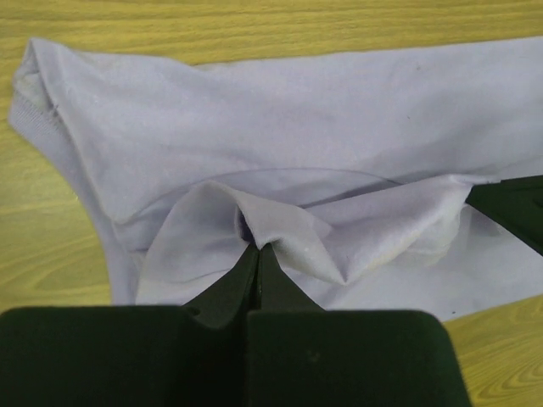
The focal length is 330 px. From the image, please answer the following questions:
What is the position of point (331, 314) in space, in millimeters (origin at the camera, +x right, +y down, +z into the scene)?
(6, 11, 34)

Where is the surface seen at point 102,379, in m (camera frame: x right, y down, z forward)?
(-0.016, 0.016, 0.030)

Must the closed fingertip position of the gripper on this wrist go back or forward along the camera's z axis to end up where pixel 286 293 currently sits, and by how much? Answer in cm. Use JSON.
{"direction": "back", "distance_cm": 6.3}

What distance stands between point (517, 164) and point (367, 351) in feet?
1.15

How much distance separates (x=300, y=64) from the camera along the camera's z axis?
235 millimetres

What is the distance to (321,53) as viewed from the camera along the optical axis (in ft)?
0.78

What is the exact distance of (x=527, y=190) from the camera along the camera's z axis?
20.6cm

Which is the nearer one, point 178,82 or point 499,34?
point 178,82

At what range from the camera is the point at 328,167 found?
24.5 cm

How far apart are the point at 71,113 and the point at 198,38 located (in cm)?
9.1

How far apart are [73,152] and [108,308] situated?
0.20 m

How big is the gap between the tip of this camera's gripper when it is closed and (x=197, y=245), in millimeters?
85

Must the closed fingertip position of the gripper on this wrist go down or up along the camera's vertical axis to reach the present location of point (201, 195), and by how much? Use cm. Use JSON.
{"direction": "up", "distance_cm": 2.4}

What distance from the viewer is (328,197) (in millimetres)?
250

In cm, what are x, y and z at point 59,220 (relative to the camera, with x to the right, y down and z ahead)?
(-13.2, 0.7, 20.3)

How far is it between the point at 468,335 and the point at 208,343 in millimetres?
349

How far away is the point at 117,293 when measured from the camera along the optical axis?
217mm

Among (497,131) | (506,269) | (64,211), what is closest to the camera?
(64,211)

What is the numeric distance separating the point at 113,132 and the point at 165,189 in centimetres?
4.7

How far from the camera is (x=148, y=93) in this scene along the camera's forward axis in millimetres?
208

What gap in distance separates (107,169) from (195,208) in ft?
0.19

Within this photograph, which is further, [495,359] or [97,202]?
[495,359]

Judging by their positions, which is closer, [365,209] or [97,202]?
[97,202]

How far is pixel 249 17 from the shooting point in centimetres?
22.1

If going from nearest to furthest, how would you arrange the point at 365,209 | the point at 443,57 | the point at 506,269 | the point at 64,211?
the point at 64,211 < the point at 365,209 < the point at 443,57 < the point at 506,269

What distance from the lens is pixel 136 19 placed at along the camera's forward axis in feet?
0.66

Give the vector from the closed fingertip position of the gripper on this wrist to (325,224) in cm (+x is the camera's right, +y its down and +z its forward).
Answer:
(4.3, -0.5, 8.9)
